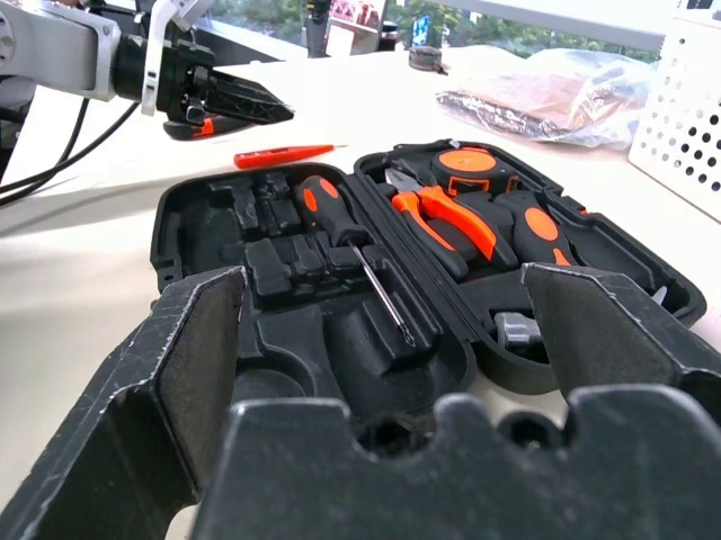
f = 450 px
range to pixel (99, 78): 0.322 meters
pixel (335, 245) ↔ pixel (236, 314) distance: 0.202 meters
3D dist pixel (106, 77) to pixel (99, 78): 0.006 meters
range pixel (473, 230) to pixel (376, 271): 0.077 meters
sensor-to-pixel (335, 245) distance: 0.295 meters
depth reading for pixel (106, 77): 0.321 meters
